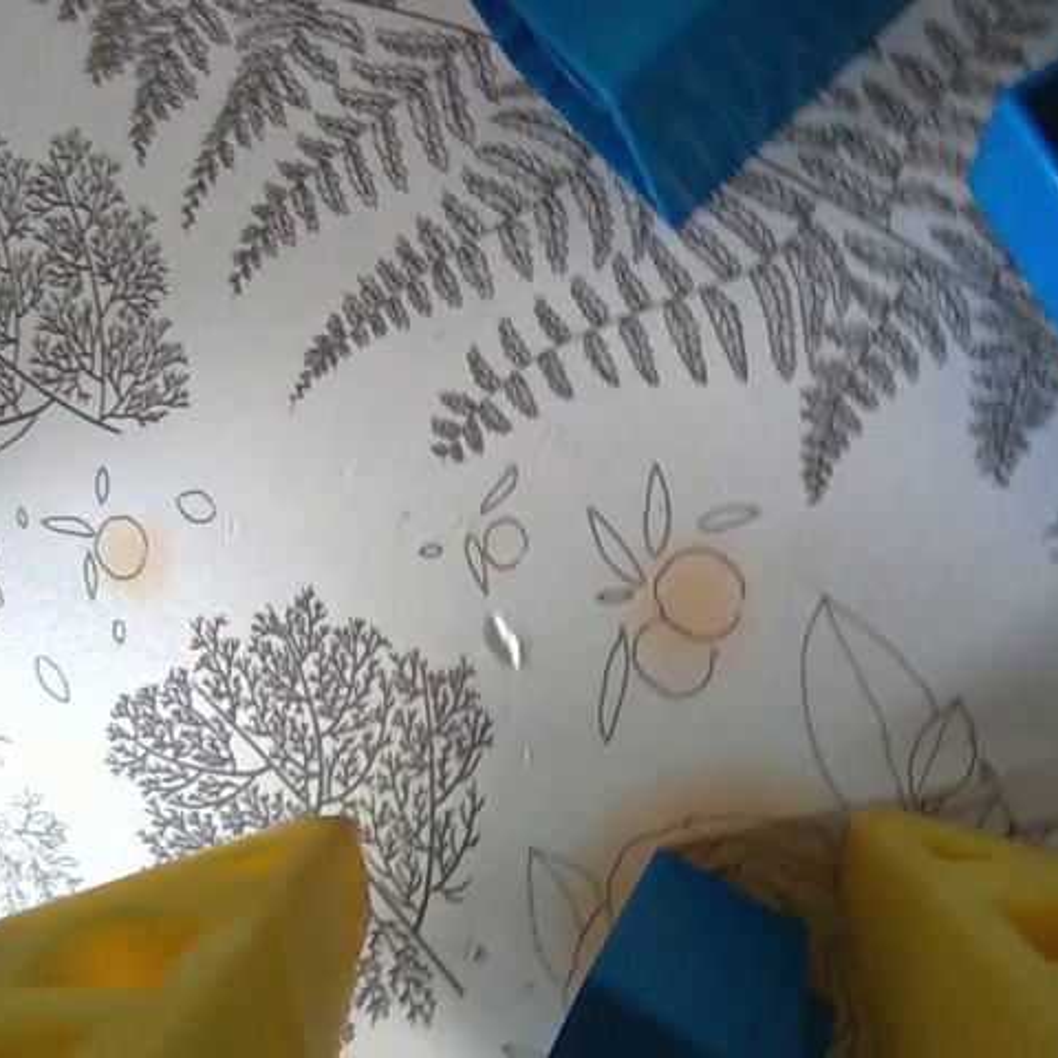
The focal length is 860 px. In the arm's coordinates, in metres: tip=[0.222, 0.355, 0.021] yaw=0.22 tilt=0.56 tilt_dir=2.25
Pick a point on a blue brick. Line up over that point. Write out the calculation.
Blue brick: at (699, 979)
Where the gripper would land: (621, 834)
Error right in the image: about 0.012 m
Error up in the image: about -0.006 m
Image right, in the arm's axes = (cos(yaw), sin(yaw)) = (cos(0.22), sin(0.22)) = (0.976, 0.218)
Image up, in the arm's axes = (-sin(yaw), cos(yaw)) = (-0.218, 0.976)
Move = error right * image right + error up * image up = 0.012 * (0.976, 0.218) + (-0.006) * (-0.218, 0.976) = (0.013, -0.003) m
New position = tip + move = (0.222, 0.355) + (0.013, -0.003) = (0.235, 0.352) m
Distance to move = sqrt(0.013^2 + (-0.003)^2) = 0.013 m
Lined up to begin with (within 0.02 m)? 0.013 < 0.02, so yes
